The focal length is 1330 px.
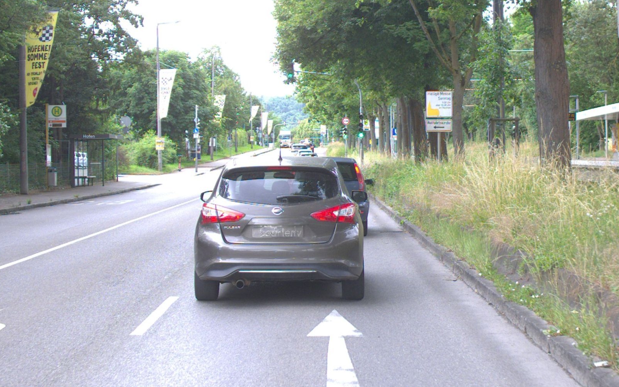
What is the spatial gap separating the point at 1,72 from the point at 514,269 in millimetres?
38991

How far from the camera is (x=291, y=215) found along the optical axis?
13.0m

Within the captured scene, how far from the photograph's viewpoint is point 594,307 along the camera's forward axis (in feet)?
30.9

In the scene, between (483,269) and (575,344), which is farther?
(483,269)

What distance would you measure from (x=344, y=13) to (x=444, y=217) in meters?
20.0

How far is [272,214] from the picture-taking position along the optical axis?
13.0m

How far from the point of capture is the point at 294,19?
47.5 metres

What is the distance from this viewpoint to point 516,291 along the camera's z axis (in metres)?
13.2

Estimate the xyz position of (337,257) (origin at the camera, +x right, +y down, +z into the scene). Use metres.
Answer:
(0.27, 0.61, 12.94)

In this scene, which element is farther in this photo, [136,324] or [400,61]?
[400,61]

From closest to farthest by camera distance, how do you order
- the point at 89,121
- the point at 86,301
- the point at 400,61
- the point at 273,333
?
the point at 273,333 < the point at 86,301 < the point at 400,61 < the point at 89,121

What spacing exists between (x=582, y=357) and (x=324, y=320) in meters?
3.62

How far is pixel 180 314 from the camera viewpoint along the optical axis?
42.5 ft

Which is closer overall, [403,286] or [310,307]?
[310,307]

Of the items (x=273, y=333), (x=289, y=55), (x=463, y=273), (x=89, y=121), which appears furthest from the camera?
(x=89, y=121)

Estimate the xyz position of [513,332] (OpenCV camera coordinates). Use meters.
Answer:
(1.77, 1.20, 11.51)

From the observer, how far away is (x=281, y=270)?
12.9m

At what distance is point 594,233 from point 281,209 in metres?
3.06

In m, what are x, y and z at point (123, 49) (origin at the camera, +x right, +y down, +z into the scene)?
(-8.65, -6.65, 61.86)

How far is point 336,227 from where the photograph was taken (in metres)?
13.0

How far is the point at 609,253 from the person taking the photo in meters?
10.8

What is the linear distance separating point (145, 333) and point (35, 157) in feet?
129

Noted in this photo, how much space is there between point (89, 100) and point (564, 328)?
169 ft
